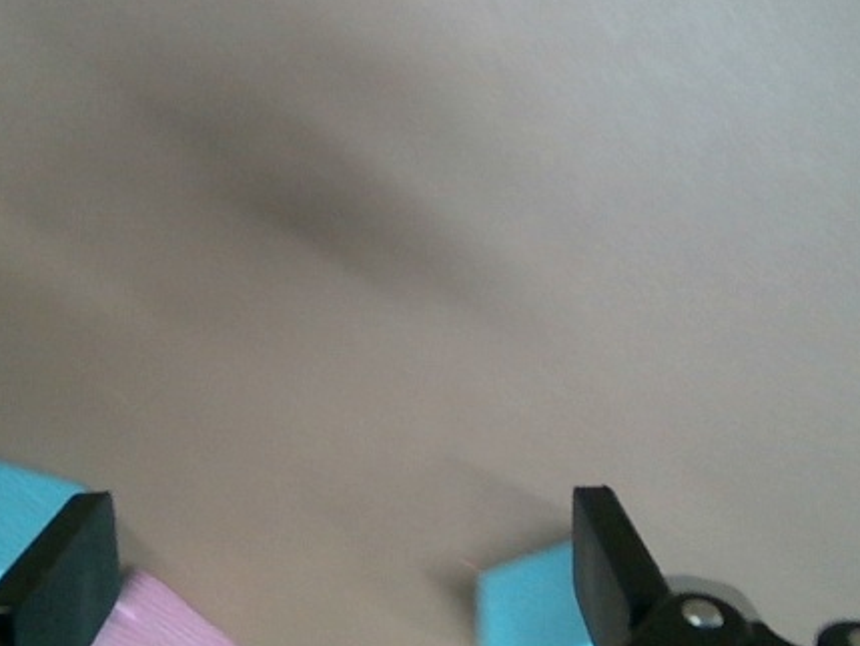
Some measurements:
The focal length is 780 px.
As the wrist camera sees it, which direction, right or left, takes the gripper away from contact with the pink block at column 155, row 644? right
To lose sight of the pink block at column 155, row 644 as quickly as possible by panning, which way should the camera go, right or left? right
